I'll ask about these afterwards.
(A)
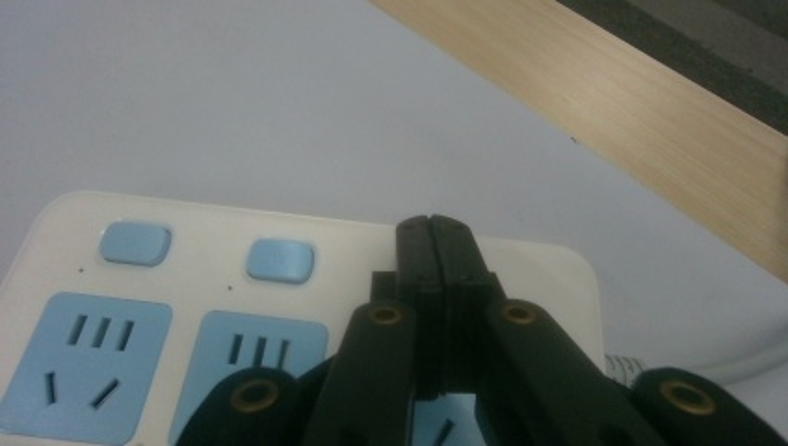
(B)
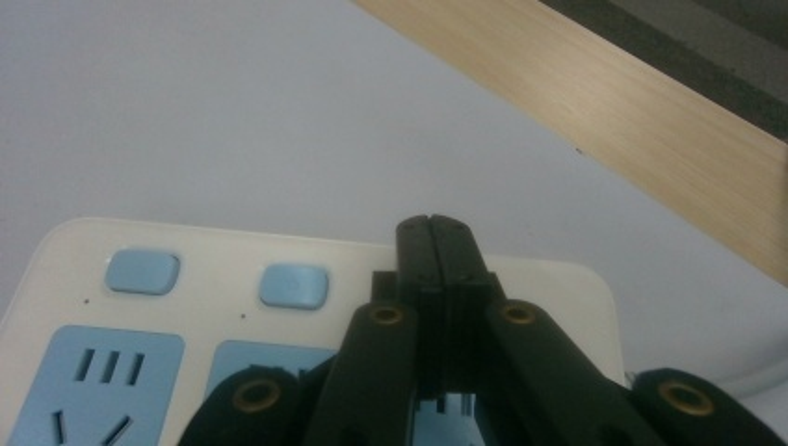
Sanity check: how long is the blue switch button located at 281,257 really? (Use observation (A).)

About 1.8 cm

